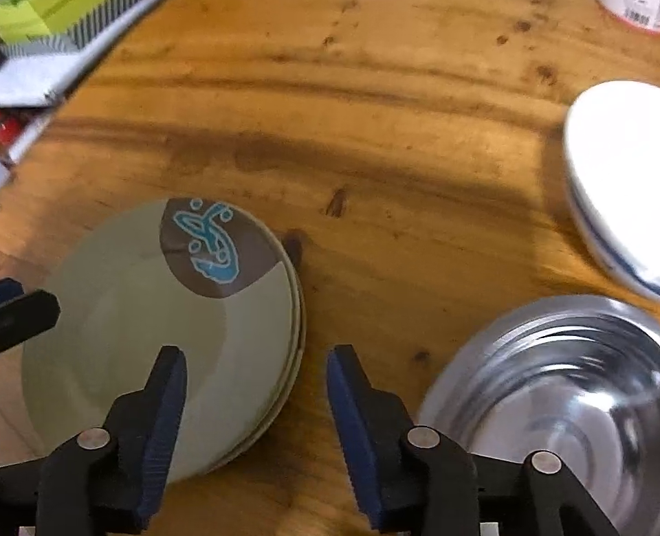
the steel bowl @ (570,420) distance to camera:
6.1 inches
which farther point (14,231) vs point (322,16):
point (322,16)
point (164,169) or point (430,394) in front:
point (430,394)
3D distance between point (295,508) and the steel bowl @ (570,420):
4.9 inches
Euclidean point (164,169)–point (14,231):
6.1 inches
